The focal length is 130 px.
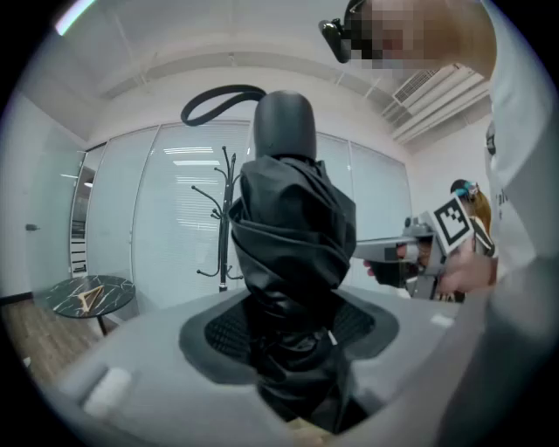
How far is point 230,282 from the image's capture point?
42.05 inches

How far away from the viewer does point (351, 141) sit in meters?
1.405

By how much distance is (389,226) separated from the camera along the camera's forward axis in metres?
1.412

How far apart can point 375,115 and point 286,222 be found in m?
2.858

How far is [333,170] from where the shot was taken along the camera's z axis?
1332 mm

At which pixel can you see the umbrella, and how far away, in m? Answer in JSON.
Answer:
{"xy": [293, 250], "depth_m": 0.064}

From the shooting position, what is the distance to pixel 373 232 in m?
1.355

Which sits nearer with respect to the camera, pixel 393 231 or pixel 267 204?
pixel 267 204

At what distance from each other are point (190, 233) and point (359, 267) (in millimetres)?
1761

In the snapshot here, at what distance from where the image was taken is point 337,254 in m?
0.068

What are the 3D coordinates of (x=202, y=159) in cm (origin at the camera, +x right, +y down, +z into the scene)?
(-78.8, -63.3, 112.4)

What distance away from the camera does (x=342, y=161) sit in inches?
53.77

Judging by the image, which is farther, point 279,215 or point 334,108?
point 334,108

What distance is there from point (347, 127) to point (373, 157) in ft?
1.744

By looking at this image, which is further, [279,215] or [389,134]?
[389,134]

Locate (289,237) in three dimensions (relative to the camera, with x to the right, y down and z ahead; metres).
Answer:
(0.004, 0.007, 0.064)

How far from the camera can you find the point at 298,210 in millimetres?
65

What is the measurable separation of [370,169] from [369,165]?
0.206 ft
